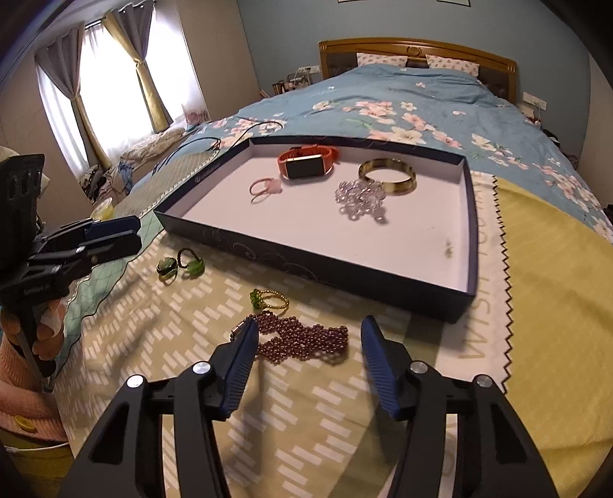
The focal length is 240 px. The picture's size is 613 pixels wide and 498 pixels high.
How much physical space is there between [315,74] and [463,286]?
2.617 metres

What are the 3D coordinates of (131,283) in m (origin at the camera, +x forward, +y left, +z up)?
(0.192, 0.181, -0.018)

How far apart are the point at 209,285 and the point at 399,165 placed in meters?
0.228

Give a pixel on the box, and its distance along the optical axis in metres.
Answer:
(318, 274), 0.148 metres

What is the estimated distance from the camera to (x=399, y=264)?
0.156 m

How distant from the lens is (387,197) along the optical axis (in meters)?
0.206

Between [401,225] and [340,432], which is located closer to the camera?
[340,432]

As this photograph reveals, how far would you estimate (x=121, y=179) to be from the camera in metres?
1.413

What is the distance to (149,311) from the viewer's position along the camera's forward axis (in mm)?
166

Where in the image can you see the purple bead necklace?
(302, 341)

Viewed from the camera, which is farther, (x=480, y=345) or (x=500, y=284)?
(x=500, y=284)

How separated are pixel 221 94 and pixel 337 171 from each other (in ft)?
8.412

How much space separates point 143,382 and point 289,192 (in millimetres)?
213

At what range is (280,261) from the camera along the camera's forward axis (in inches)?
6.23

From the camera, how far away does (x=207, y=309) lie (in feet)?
0.522

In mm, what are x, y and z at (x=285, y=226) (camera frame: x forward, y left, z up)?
(202, 19, 34)

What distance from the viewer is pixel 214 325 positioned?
0.490ft

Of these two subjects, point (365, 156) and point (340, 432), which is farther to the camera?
point (365, 156)

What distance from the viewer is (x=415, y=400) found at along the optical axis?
0.202 ft
